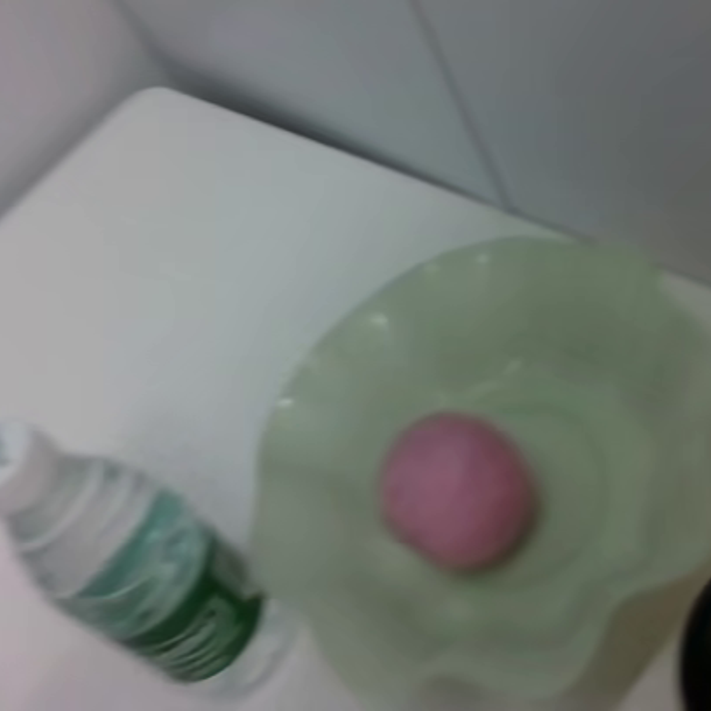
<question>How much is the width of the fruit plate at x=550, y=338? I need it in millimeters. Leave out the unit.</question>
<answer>201</answer>
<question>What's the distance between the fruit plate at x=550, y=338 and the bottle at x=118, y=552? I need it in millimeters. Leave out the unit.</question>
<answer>220</answer>
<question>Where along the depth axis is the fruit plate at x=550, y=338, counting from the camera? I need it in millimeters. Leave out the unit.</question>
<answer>513</answer>
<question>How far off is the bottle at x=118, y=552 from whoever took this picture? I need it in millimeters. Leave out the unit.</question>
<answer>401</answer>
